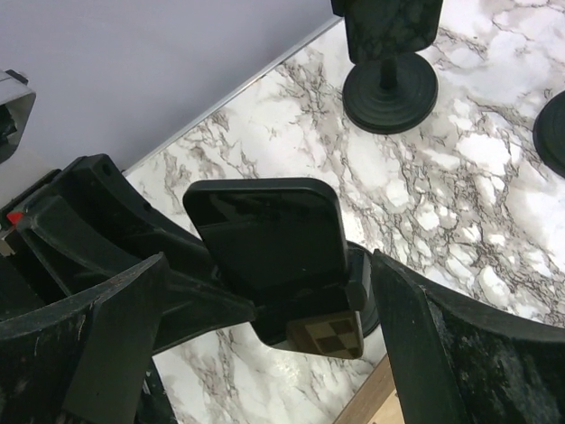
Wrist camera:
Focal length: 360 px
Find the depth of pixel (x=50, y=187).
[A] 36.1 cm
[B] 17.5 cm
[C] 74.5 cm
B
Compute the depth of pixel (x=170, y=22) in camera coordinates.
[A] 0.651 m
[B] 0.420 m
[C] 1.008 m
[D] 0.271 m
B
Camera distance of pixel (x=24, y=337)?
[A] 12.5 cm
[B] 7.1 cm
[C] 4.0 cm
B
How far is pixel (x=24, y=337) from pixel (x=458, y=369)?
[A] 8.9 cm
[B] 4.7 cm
A
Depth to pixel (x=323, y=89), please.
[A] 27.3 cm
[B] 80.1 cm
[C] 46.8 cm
C
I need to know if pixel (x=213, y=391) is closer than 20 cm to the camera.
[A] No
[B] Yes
A
